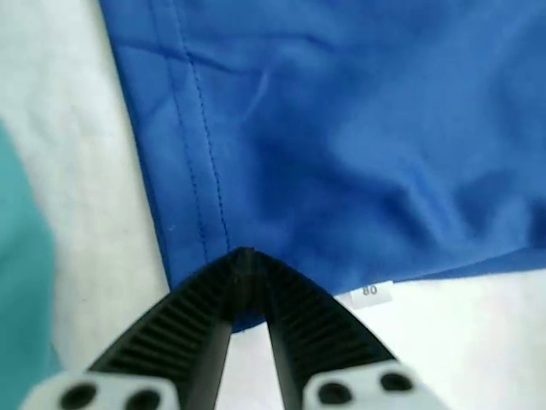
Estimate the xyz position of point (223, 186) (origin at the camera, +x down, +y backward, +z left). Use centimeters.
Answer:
(-0.6, -12.4, 1.6)

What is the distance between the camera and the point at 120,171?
129 millimetres

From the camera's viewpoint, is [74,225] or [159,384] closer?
[159,384]

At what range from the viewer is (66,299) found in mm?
138

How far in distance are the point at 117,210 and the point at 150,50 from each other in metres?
0.053

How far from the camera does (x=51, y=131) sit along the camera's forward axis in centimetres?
13.0

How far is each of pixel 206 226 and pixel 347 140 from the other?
0.173 feet

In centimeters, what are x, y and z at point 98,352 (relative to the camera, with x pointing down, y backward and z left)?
(5.3, -13.9, 6.3)

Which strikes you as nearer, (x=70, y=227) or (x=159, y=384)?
(x=159, y=384)

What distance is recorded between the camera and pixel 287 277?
0.111 m

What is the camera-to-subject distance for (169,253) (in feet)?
0.417

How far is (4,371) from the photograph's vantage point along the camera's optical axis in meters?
0.129

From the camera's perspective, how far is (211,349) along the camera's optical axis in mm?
91

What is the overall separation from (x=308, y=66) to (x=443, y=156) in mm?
51

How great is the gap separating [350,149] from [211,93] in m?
0.047

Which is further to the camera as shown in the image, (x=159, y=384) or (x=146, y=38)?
(x=146, y=38)

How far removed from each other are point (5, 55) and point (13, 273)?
72 mm

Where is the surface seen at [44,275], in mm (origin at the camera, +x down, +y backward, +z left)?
(24, -132, 78)

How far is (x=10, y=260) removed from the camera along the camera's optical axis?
4.95 inches

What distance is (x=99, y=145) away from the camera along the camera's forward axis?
0.423ft

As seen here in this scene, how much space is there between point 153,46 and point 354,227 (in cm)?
8.5
